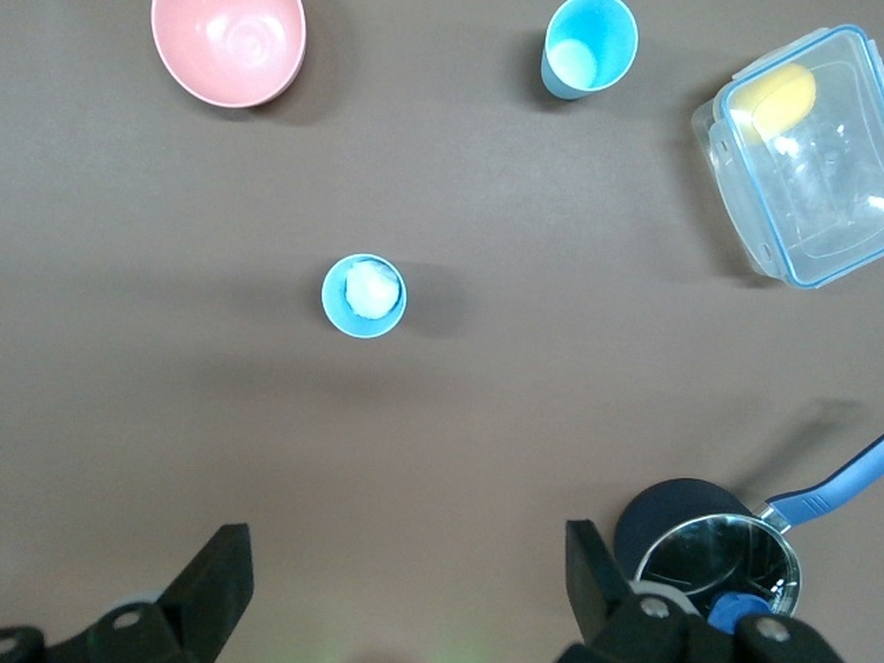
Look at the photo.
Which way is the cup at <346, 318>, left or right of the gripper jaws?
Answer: left
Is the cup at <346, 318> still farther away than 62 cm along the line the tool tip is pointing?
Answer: no
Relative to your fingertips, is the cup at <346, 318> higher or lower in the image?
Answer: higher
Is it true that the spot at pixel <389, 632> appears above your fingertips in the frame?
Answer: no
